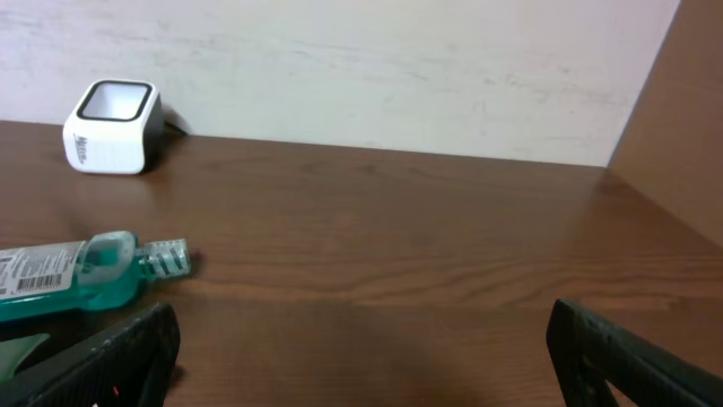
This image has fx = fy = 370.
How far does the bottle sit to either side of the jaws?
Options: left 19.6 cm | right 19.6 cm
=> left 19.6 cm
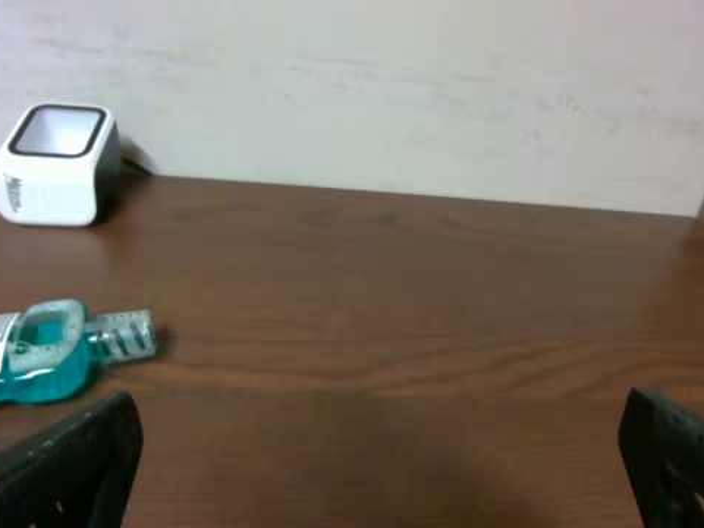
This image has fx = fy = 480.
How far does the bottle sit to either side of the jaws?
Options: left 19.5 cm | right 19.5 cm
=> left 19.5 cm
